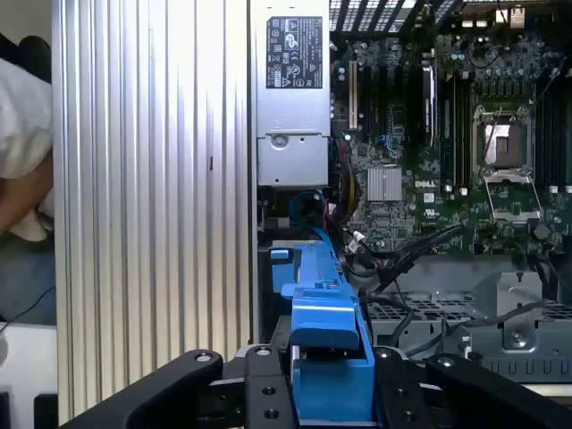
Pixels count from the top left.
What distance is the spot at 393,174 from the camera at? Roughly is fine.
45 cm
What's nearer the camera in this picture, the blue carrier @ 325,304 or the spot at 410,16?
The blue carrier @ 325,304
Judging from the image, how far is the blue carrier @ 325,304 from the spot at 92,176? Roughly is fine.
47 cm
Looking at this photo, would you say the spot at 92,176 is nearer to the camera than the spot at 251,180? (yes/no)
No
The spot at 238,315 further away than the spot at 294,248? (yes/no)
Yes
How far is the spot at 393,174 to the spot at 238,315? Roughly is fine.
28 cm
